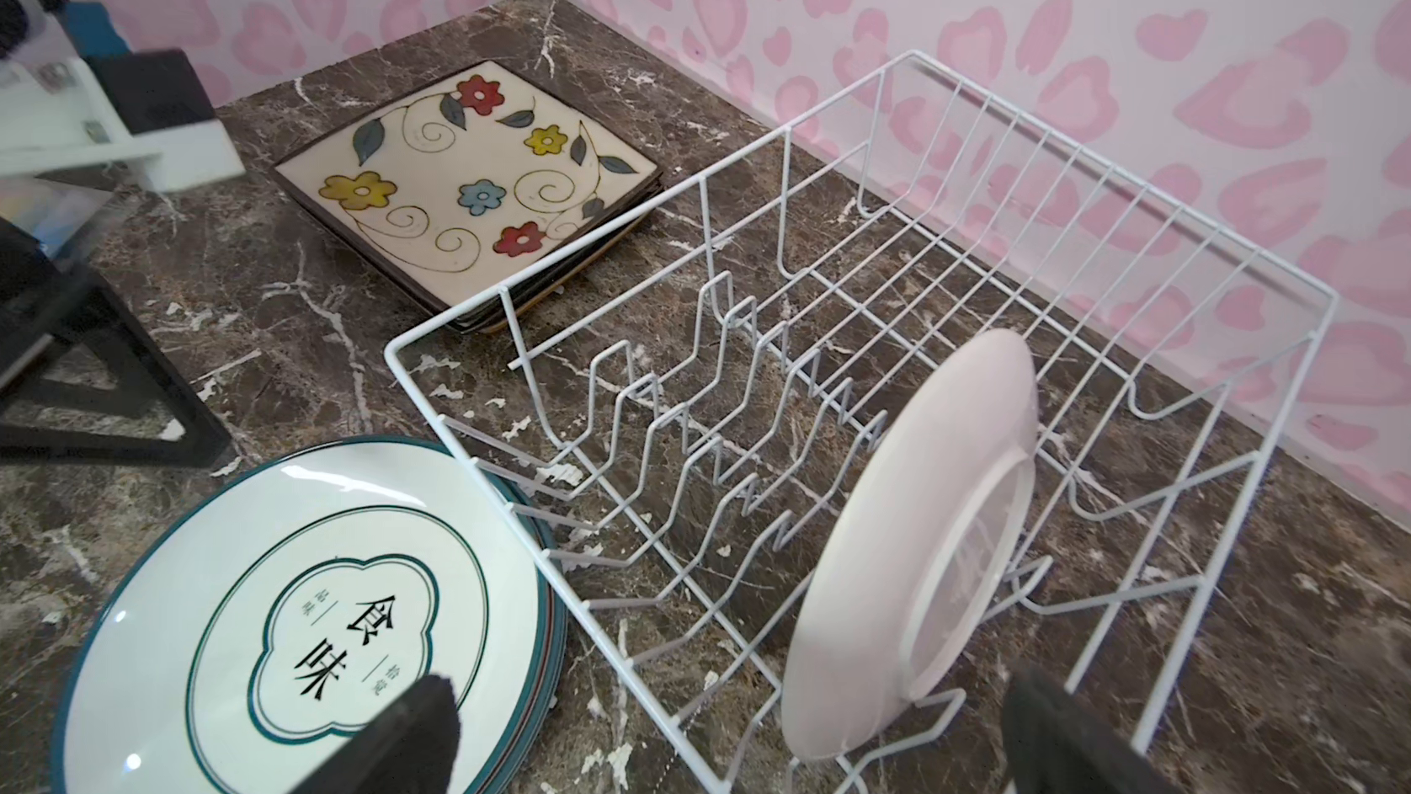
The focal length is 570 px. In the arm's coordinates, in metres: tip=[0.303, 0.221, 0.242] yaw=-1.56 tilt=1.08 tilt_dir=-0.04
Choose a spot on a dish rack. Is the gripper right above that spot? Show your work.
Dish rack: at (713, 402)
Where the gripper would land: (681, 771)
Gap right in the picture ≈ 0.014 m
Gap up in the picture ≈ 0.207 m
Picture right, in the arm's axes = (cos(yaw), sin(yaw)) = (cos(-1.56), sin(-1.56)) = (0.011, -1.000)
Picture up, in the arm's axes = (-sin(yaw), cos(yaw)) = (1.000, 0.011)
Move = gap right · picture right + gap up · picture up = 0.014 · (0.011, -1.000) + 0.207 · (1.000, 0.011) = (0.207, -0.012) m
New position = tip + move = (0.303, 0.221) + (0.207, -0.012) = (0.510, 0.209) m
Length of the move = √(0.207² + (-0.012)²) = 0.207 m
Lined up (within 0.02 m)? 0.207 ≥ 0.02, so no
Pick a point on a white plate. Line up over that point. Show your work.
White plate: at (348, 577)
Where the gripper would land: (681, 771)
Gap right in the picture ≈ -0.181 m
Gap up in the picture ≈ 0.082 m
Picture right, in the arm's axes = (cos(yaw), sin(yaw)) = (cos(-1.56), sin(-1.56)) = (0.011, -1.000)
Picture up, in the arm's axes = (-sin(yaw), cos(yaw)) = (1.000, 0.011)
Move = gap right · picture right + gap up · picture up = -0.181 · (0.011, -1.000) + 0.082 · (1.000, 0.011) = (0.080, 0.182) m
New position = tip + move = (0.303, 0.221) + (0.080, 0.182) = (0.383, 0.403) m
Length of the move = √(0.080² + 0.182²) = 0.199 m
Lined up before moving (within 0.02 m)? 0.199 ≥ 0.02, so no
